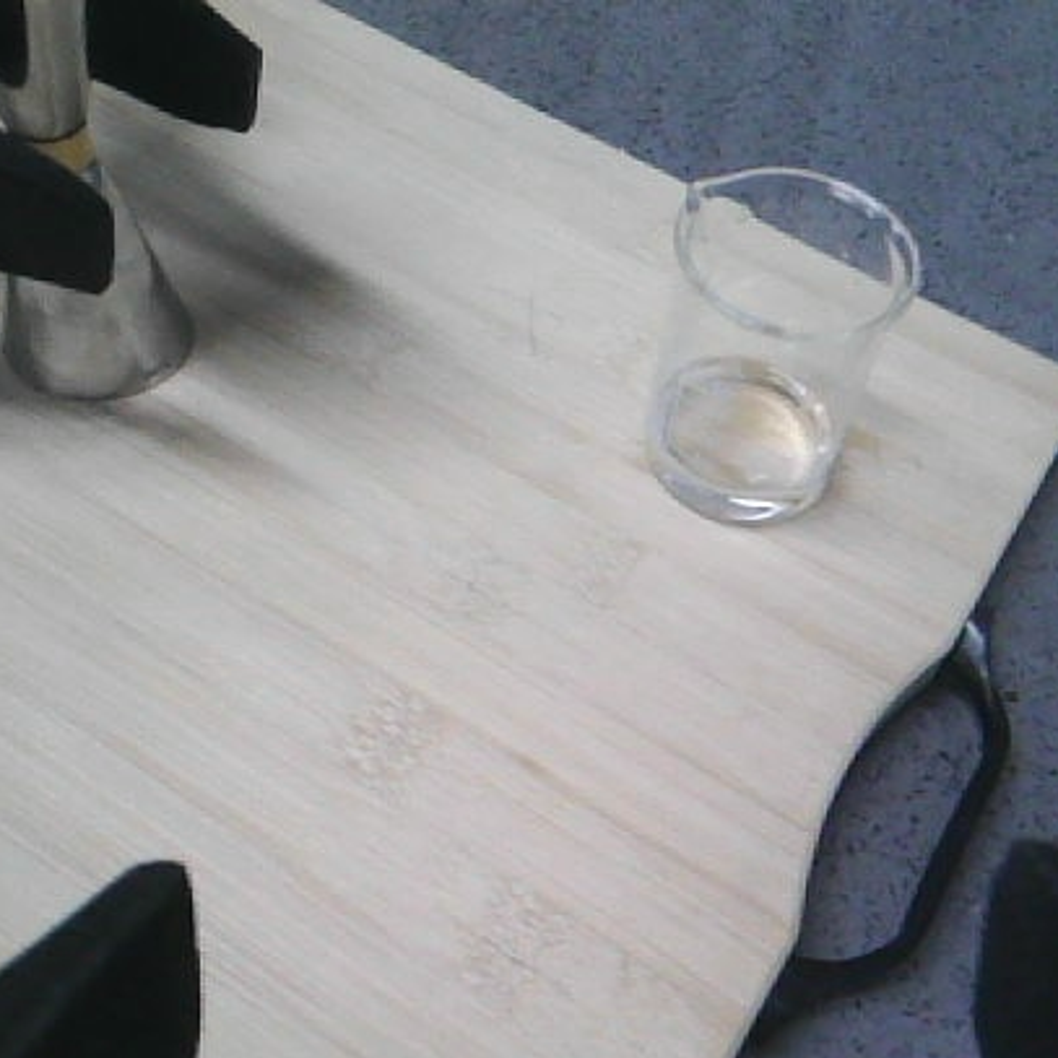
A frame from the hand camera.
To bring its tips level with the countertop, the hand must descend 5 inches.
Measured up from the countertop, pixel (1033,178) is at 0 inches.
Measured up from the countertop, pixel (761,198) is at 3 inches.
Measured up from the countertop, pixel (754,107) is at 0 inches.
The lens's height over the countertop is 9 inches.
